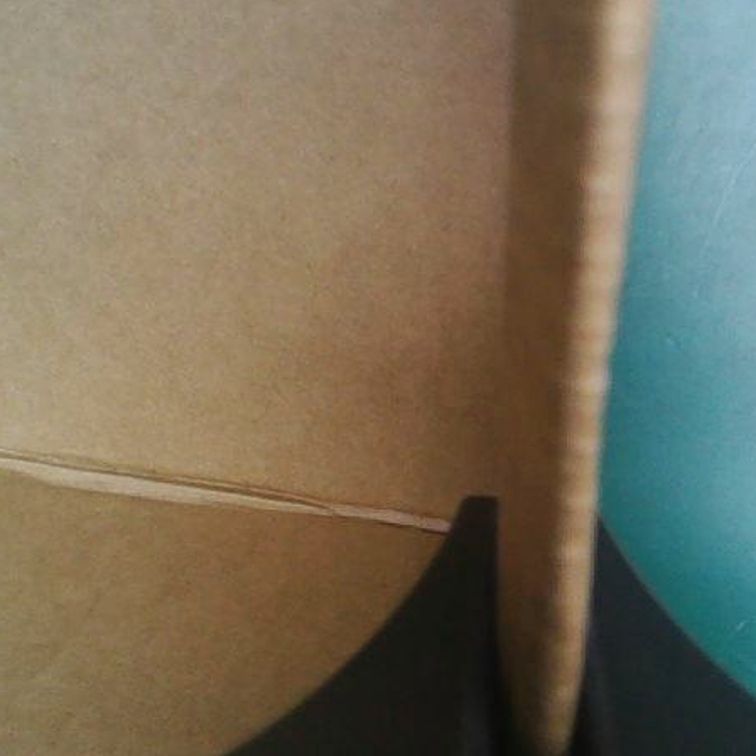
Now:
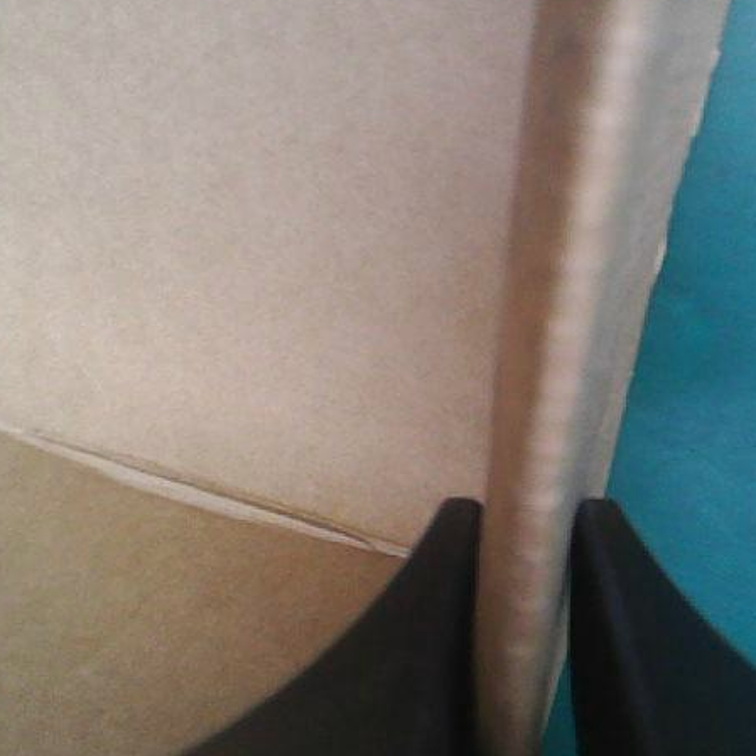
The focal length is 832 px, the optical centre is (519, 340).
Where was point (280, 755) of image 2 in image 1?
on the gripper
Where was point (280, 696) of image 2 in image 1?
on the gripper
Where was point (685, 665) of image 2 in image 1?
on the gripper
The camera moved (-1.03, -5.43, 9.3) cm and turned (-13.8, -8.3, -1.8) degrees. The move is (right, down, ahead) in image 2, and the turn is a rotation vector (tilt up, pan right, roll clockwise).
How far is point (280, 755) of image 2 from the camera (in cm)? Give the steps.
Same point in image 1: it moves with the camera, so can't triangulate
Estimated depth ≈ 6.2 cm
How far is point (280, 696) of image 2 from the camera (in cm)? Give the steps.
Same point in image 1: it moves with the camera, so can't triangulate
Estimated depth ≈ 7.2 cm
